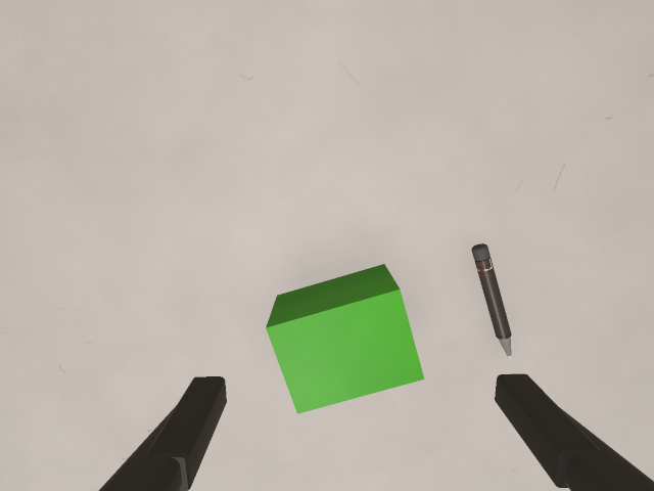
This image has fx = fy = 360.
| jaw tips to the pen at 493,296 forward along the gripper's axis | 0.12 metres |
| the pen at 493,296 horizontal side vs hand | right |
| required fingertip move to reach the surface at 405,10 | right 0.03 metres, then up 0.15 metres, then forward 0.13 metres |
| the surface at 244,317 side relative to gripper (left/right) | left |
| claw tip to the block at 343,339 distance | 0.08 metres |
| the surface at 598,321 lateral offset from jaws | right 0.17 metres |
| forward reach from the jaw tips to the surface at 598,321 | 0.13 metres |
